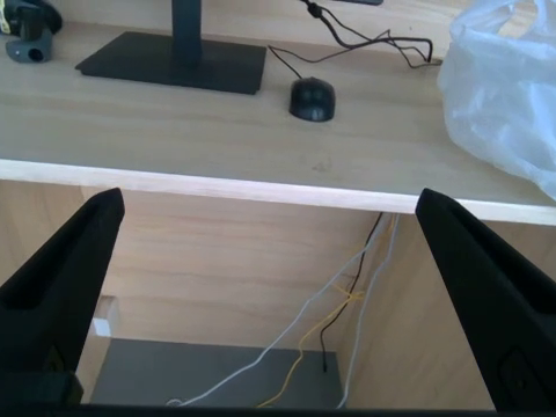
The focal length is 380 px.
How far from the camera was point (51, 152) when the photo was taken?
12.42 inches

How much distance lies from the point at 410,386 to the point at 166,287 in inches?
24.93

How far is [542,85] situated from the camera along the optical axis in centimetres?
32.6

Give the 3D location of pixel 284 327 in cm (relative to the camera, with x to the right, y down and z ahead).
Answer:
(1.6, 34.8, 111.5)

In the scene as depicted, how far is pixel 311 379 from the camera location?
1.118 metres

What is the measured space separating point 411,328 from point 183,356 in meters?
0.663

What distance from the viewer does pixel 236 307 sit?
1.064m

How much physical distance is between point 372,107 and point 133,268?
75.4 centimetres

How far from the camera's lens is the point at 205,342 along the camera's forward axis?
1.150m

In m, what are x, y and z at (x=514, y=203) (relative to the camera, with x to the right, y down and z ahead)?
(0.202, -0.004, 0.346)

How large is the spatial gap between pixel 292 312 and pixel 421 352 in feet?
1.310

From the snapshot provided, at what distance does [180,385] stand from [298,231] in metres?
0.569

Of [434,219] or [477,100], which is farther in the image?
[477,100]

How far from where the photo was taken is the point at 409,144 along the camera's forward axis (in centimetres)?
41.2

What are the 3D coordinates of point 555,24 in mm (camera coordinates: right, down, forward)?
(321, -214, 478)

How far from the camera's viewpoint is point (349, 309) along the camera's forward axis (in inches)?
41.77

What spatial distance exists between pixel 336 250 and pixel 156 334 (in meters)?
0.606

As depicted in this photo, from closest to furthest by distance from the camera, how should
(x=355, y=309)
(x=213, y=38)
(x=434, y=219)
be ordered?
(x=434, y=219) → (x=213, y=38) → (x=355, y=309)

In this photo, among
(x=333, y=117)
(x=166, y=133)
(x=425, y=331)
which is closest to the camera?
(x=166, y=133)

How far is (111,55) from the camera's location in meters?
0.489

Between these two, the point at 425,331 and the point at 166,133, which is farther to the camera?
the point at 425,331

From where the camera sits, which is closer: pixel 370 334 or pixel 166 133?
pixel 166 133

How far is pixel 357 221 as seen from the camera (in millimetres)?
914
